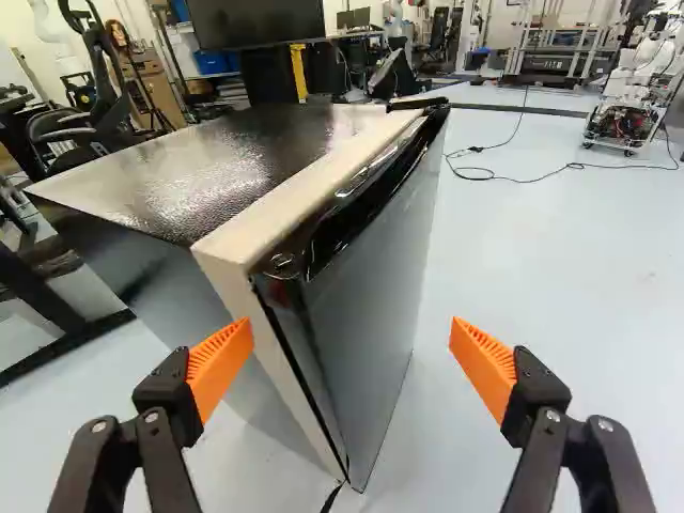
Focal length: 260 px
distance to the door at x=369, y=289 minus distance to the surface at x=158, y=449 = 17.9 cm
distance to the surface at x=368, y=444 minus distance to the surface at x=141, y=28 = -269.5 cm
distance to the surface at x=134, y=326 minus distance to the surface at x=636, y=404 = 35.0 cm
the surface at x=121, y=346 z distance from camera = 104.9 cm
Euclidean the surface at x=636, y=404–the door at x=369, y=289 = 109.2 cm
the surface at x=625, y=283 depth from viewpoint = 113.5 cm
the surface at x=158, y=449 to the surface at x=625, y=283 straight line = 168.0 cm
